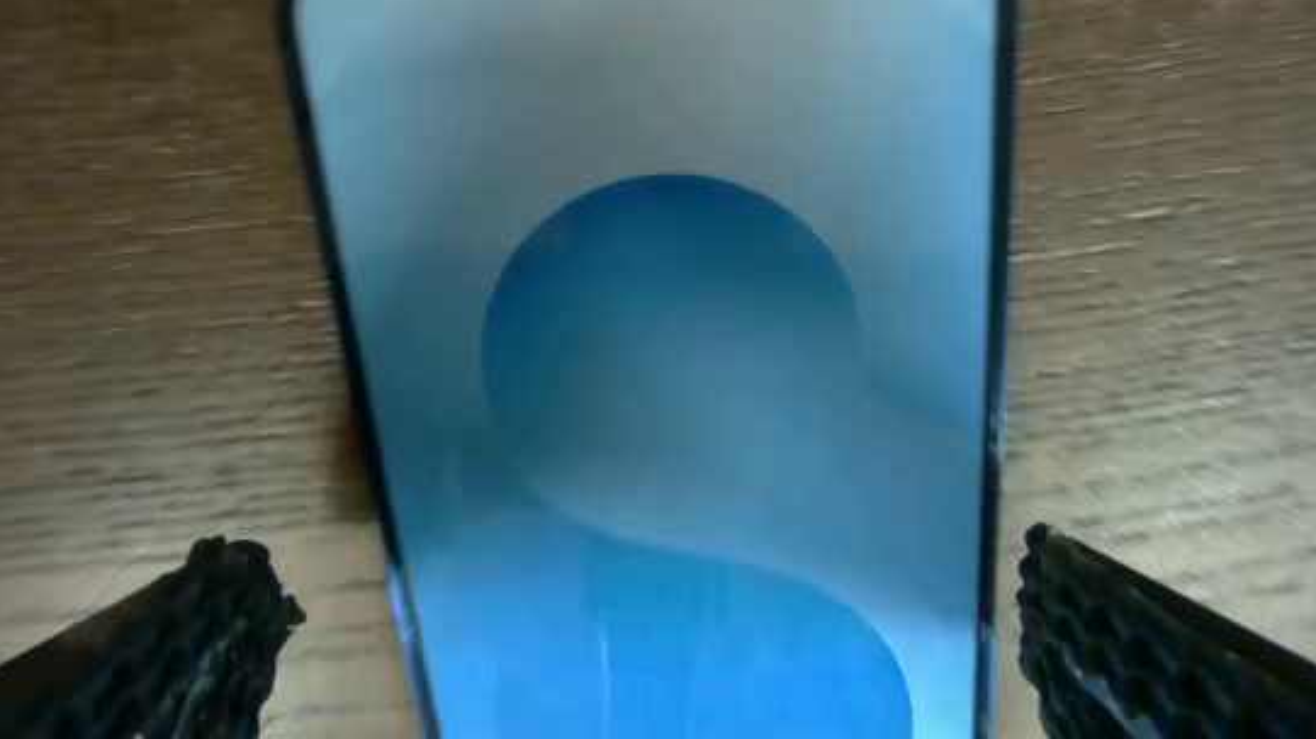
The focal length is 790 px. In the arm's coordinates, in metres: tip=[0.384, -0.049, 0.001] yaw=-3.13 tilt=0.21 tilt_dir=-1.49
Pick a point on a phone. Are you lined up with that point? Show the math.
Phone: pixel (653, 98)
Spot straight below the gripper: (651, 561)
Error right in the image ≈ 0.000 m
Error up in the image ≈ 0.057 m
Image right, in the arm's axes = (cos(yaw), sin(yaw)) = (cos(-3.13), sin(-3.13)) = (-1.000, -0.012)
Image up, in the arm's axes = (-sin(yaw), cos(yaw)) = (0.012, -1.000)
Move = error right * image right + error up * image up = 0.000 * (-1.000, -0.012) + 0.057 * (0.012, -1.000) = (0.001, -0.057) m
Goal = tip + move = (0.384, -0.049) + (0.001, -0.057) = (0.385, -0.106) m
Length of the move = sqrt(0.001^2 + (-0.057)^2) = 0.057 m
Lined up (within 0.02 m)? 0.057 >= 0.02, so no
